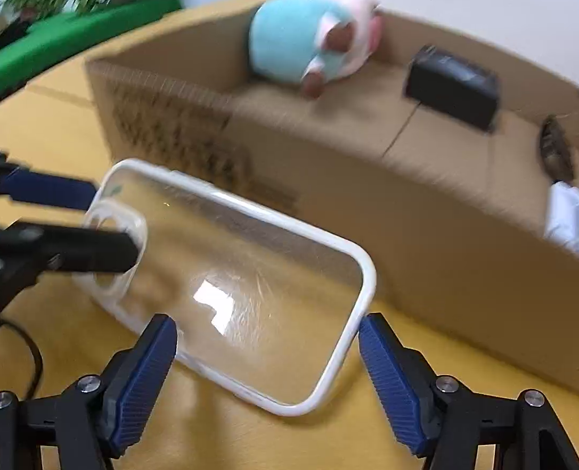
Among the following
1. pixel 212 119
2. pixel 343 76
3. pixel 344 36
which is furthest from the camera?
pixel 343 76

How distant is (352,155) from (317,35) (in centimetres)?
18.9

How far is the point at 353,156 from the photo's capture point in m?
0.11

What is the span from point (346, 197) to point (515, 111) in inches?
13.99

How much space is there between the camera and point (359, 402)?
0.13m

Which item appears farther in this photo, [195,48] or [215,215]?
[195,48]

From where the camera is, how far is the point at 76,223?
0.19m

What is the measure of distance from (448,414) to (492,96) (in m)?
0.30

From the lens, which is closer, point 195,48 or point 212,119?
point 212,119

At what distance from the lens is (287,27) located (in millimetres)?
244

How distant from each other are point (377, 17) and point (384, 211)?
12.50 inches

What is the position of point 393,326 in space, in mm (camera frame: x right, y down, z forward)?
(52, 46, 155)

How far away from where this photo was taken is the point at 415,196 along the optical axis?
105 mm

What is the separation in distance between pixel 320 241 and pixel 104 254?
0.269 ft

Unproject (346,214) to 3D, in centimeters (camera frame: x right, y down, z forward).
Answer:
(2.3, -0.8, 13.0)

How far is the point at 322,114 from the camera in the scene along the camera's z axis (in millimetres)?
273

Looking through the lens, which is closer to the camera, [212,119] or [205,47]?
[212,119]

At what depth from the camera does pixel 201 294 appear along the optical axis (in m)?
0.15

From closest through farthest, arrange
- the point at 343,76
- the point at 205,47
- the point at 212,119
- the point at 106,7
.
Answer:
the point at 212,119, the point at 205,47, the point at 343,76, the point at 106,7

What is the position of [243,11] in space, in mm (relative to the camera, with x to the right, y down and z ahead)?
(-40, -216, 263)

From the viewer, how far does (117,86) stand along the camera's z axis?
5.90 inches

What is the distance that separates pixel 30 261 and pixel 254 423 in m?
0.11

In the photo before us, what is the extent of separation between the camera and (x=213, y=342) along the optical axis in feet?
0.47
